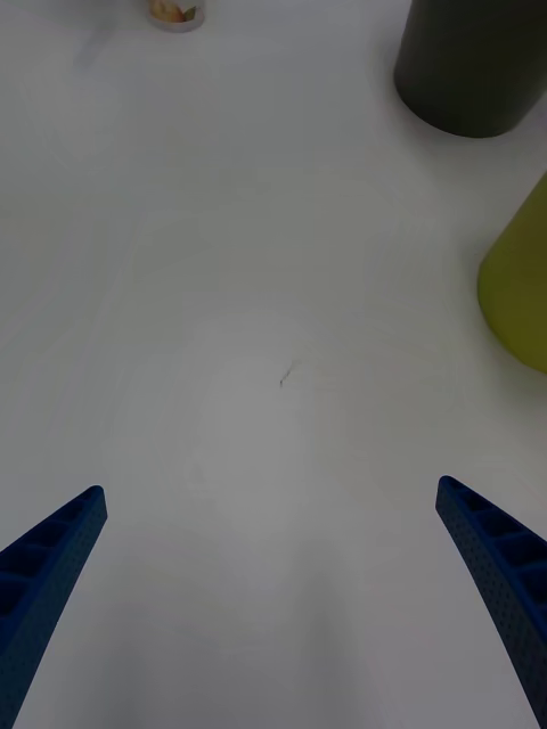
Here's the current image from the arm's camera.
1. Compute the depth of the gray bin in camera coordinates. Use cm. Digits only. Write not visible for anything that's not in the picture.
42.1
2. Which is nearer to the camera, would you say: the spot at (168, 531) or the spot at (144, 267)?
spot at (168, 531)
